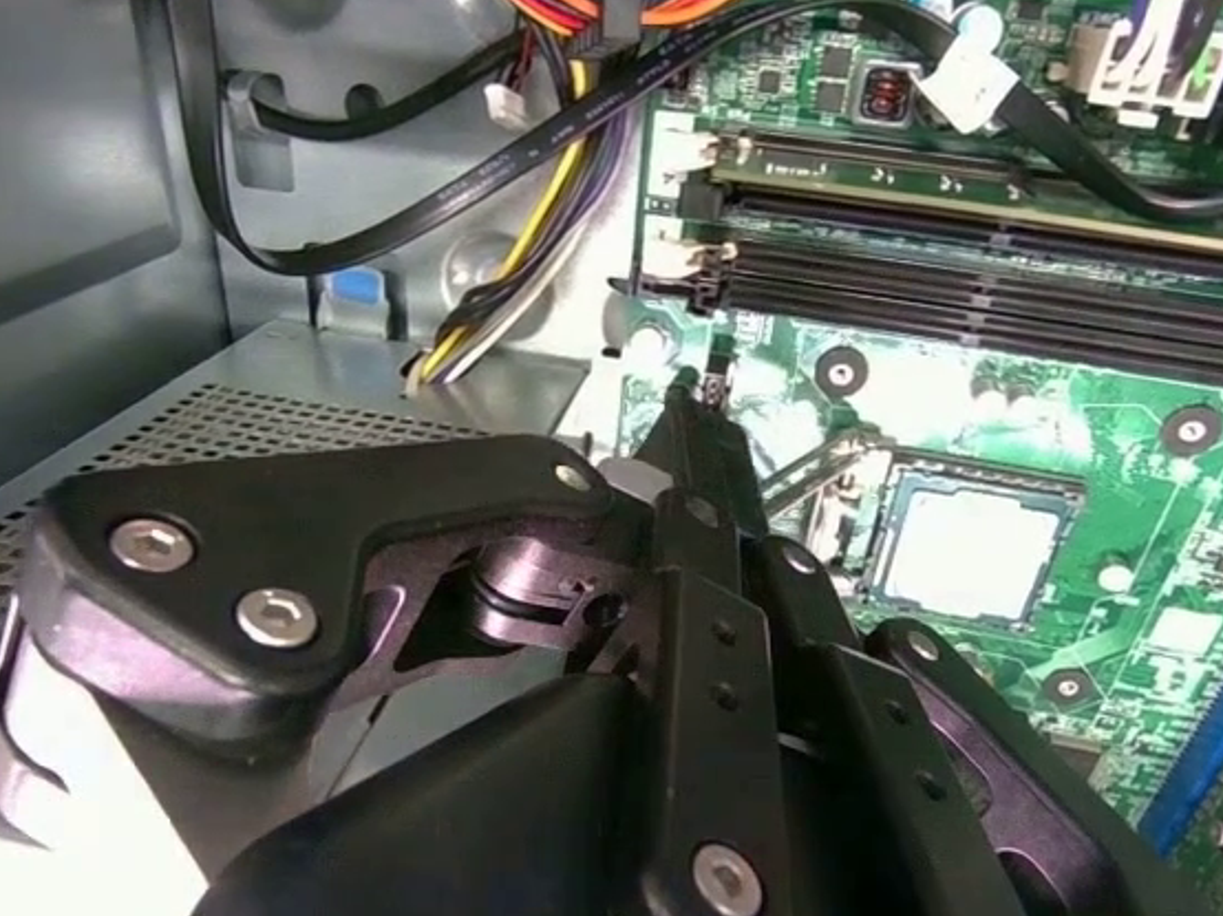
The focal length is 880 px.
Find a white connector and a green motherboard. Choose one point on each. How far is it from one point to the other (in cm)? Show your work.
White connector: pixel (1131, 82), depth ≈ 13.6 cm
Green motherboard: pixel (1038, 409), depth ≈ 19.1 cm
Gap across the image ≈ 4.6 cm
Depth gap = 19.1 - 13.6 = 5.5 cm
Distance = √(gap across the image² + depth gap²) = √(4.6² + 5.5²) = 7.2 cm
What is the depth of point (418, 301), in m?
0.22
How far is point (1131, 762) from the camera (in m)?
0.23
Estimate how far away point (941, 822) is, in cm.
7.9
